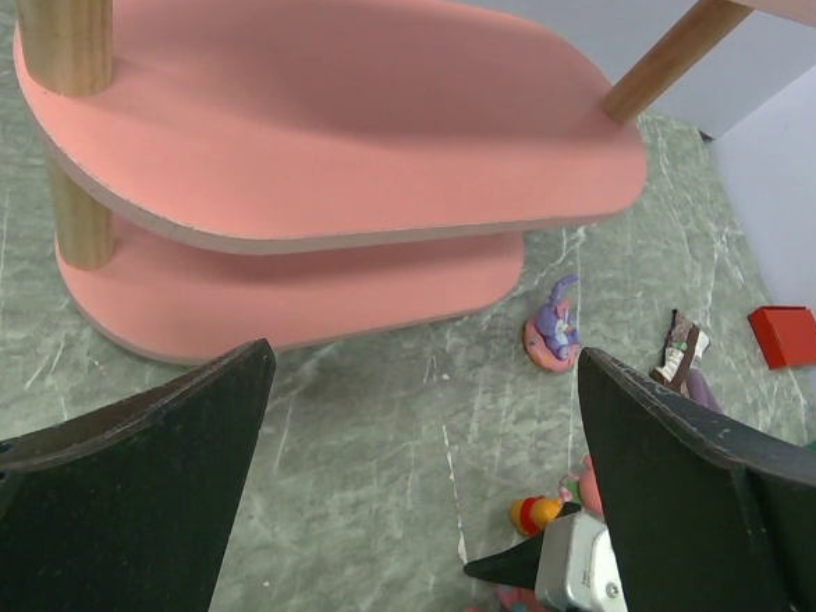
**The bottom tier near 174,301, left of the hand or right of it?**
Left

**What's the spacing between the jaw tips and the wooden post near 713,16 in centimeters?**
Approx. 32.8 centimeters

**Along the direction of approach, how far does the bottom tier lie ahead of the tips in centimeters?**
Approx. 14.6 centimeters

